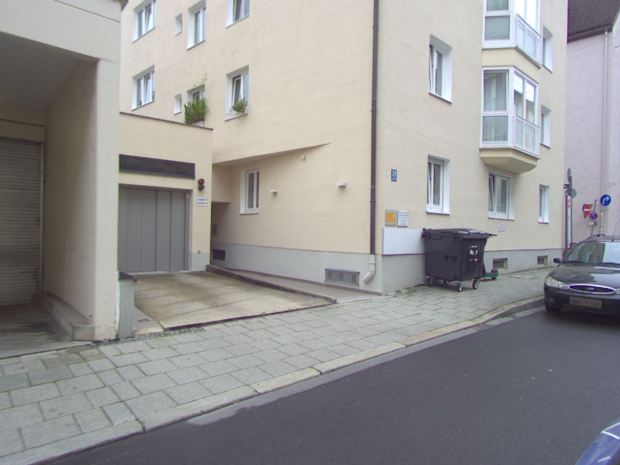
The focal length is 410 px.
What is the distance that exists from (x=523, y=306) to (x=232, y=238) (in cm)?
862

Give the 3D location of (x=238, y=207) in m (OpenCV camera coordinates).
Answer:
(-2.33, -0.78, 13.07)

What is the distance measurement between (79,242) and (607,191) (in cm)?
2435

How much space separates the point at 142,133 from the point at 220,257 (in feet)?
17.5

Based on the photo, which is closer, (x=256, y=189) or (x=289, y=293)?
(x=289, y=293)

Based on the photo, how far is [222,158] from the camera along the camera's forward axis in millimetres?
12456

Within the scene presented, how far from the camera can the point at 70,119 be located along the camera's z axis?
618 centimetres

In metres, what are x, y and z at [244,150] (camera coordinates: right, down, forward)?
(-1.91, -2.31, 11.76)

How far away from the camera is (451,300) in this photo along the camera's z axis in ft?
26.7

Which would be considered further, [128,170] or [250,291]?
[128,170]

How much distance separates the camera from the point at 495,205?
1292 cm

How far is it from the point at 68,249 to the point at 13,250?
2.75 m

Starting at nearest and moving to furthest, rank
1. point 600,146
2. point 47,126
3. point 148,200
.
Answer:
point 47,126 < point 148,200 < point 600,146

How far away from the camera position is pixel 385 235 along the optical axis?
341 inches

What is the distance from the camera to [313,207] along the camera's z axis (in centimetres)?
1014

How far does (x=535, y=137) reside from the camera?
12.8 metres

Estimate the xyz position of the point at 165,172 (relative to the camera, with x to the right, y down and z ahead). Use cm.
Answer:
(-379, -153, 1046)

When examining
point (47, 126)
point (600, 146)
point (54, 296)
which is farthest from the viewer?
point (600, 146)

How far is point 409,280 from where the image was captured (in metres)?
9.32

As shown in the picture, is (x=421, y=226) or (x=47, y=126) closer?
(x=47, y=126)

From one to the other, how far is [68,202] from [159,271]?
448cm

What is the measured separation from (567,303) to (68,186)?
866cm

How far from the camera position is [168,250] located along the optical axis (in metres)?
10.9
